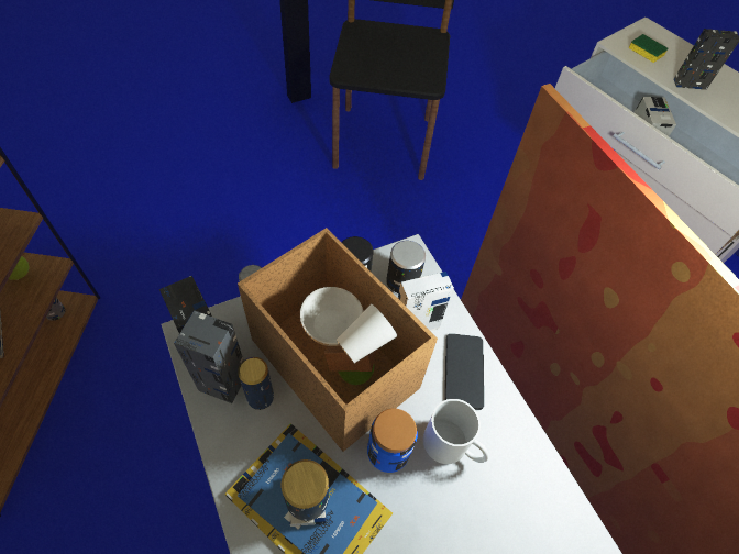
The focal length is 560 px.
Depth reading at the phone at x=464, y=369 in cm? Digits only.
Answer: 115.0
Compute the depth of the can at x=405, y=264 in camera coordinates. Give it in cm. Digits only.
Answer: 116.0
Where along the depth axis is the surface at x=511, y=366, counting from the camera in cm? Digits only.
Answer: 164.2
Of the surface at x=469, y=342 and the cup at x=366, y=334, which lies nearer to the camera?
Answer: cup at x=366, y=334
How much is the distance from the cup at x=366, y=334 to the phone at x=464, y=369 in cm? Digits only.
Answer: 29.5
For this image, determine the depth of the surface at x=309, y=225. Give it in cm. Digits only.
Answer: 229.7
